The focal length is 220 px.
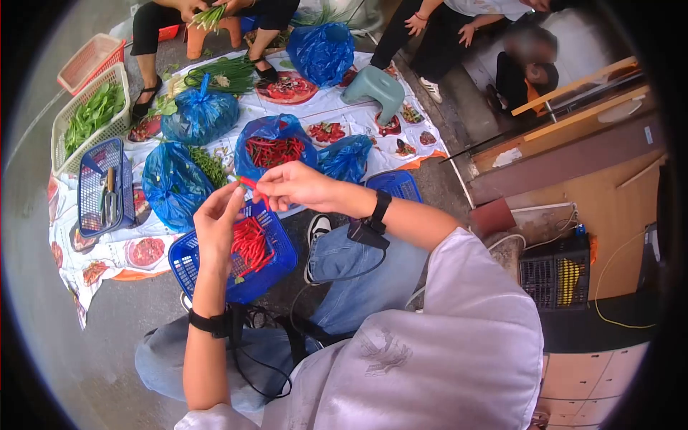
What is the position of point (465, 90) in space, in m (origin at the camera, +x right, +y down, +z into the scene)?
(0.981, -0.958, 1.279)

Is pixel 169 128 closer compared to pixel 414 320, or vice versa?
pixel 414 320

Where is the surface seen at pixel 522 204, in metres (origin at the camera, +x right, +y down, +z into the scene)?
(1.297, -0.079, 1.141)

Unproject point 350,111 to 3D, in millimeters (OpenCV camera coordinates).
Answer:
(74, -555, 1089)

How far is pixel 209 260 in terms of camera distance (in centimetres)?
27.6

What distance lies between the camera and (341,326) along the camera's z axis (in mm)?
460

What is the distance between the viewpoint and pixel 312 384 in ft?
0.833

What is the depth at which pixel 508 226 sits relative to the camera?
128.0 cm

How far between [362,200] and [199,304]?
299 mm

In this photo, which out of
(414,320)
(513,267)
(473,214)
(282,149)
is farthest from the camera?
(473,214)

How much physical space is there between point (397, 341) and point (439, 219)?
0.224 m

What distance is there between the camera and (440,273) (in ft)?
0.995

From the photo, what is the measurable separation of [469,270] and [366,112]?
43.22 inches

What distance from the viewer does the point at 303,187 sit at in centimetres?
34.5

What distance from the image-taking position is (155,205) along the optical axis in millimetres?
560

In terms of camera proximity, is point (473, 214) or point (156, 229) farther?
point (473, 214)

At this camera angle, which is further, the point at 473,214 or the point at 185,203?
the point at 473,214

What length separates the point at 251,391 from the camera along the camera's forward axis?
0.967 feet

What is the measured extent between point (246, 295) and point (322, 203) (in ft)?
1.234

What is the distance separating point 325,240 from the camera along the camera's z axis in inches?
28.46

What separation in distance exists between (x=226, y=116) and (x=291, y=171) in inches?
22.54

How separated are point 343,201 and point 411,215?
0.398 ft

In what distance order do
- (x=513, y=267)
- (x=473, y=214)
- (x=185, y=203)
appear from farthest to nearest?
(x=473, y=214) → (x=513, y=267) → (x=185, y=203)
